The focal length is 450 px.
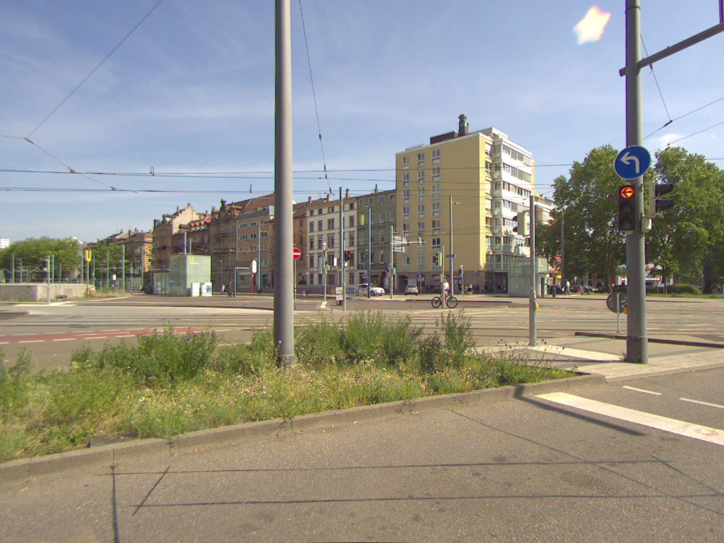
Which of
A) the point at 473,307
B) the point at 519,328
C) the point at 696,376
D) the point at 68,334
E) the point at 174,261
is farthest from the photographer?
the point at 174,261

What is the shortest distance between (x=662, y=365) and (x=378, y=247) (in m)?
71.5

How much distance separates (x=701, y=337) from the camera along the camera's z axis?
10.6 m

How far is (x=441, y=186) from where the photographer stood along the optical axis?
228ft

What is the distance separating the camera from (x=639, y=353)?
803cm

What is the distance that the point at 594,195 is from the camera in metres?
61.0

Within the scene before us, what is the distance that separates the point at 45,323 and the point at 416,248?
201 ft

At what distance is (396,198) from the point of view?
7565 centimetres

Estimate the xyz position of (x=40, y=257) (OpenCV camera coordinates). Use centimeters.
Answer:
(-2348, -101, 3261)

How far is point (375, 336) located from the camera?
7.82m

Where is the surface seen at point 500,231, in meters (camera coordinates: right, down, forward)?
(21.06, -5.88, 67.81)

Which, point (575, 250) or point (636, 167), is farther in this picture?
point (575, 250)

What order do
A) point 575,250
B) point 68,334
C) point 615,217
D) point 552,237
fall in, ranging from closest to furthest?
point 615,217, point 68,334, point 552,237, point 575,250

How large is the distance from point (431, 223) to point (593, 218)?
920 inches

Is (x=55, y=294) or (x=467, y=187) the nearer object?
(x=55, y=294)

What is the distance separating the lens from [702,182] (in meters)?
61.6

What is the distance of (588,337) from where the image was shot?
1148cm

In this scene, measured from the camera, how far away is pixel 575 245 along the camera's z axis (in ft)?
211

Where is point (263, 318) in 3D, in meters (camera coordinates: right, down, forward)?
(-1.79, 0.82, 8.12)

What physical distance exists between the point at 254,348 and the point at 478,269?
61.1 meters

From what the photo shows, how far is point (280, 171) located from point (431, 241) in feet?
216

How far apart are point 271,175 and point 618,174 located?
21.0 feet
